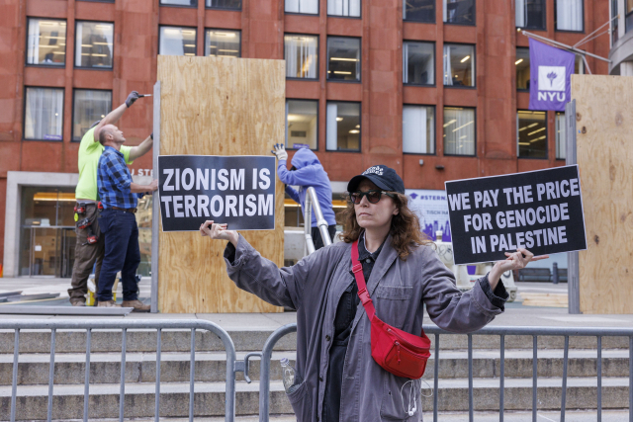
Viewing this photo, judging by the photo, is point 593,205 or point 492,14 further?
point 492,14

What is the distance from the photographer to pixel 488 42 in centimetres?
2698

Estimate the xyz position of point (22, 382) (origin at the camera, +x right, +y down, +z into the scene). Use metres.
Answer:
(-2.36, 1.38, 4.61)

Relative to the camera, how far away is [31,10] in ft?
78.8

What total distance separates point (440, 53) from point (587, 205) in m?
20.3

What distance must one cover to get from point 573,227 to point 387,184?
4.85 ft

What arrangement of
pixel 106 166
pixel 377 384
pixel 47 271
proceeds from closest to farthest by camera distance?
pixel 377 384 → pixel 106 166 → pixel 47 271

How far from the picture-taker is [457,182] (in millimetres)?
3588

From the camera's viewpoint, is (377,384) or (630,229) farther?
(630,229)

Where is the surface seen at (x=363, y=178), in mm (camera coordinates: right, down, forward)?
(214, -149, 2619)

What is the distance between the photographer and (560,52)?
1986cm

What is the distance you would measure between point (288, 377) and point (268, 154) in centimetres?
473

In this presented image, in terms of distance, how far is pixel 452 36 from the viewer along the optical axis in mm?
27062

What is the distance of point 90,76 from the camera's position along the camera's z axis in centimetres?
2419

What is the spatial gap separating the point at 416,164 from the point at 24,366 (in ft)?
74.8

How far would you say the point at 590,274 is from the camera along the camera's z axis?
7812 mm

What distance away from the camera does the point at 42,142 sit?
23.5m

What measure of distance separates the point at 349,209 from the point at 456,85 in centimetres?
2575

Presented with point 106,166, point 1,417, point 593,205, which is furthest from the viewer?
point 593,205

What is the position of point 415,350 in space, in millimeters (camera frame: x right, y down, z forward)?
(416, 583, 2400)

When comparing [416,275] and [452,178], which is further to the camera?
[452,178]

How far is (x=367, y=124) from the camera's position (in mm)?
25594

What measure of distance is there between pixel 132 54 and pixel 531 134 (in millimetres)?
18580
